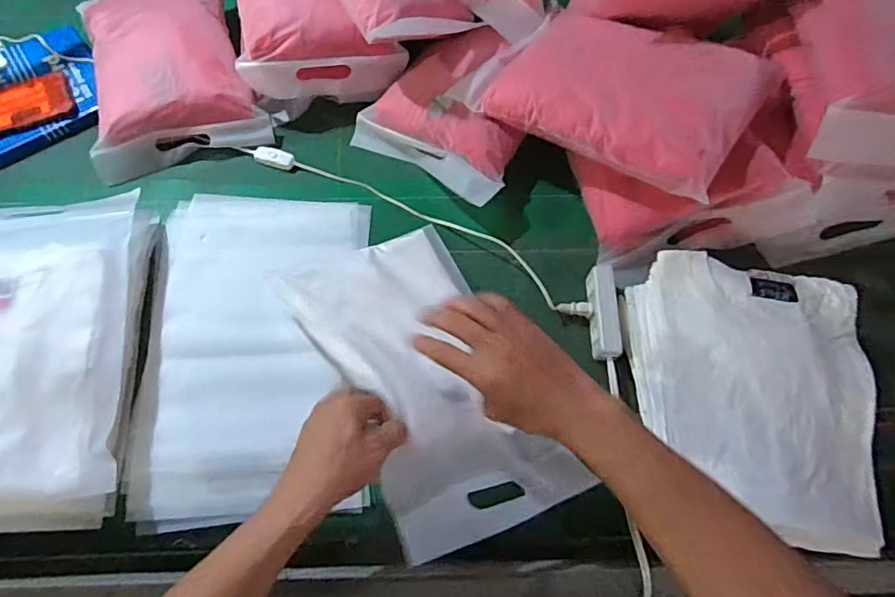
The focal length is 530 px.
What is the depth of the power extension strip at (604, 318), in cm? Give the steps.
Edge pixels: (599, 263), (608, 361)
Actual span: about 11.7 cm
Span in the image = sqrt((608 - 599)^2 + (361 - 263)^2) = 98 px
Distance from the camera = focal length * actual span / span in the image = 530 * 11.7 / 98 = 63.3 cm
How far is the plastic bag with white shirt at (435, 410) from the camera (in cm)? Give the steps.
Edge pixels: (370, 245), (505, 531)
Actual span: about 35.0 cm
Span in the image = sqrt((505 - 370)^2 + (531 - 245)^2) = 316 px
Distance from the camera = focal length * actual span / span in the image = 530 * 35.0 / 316 = 58.7 cm
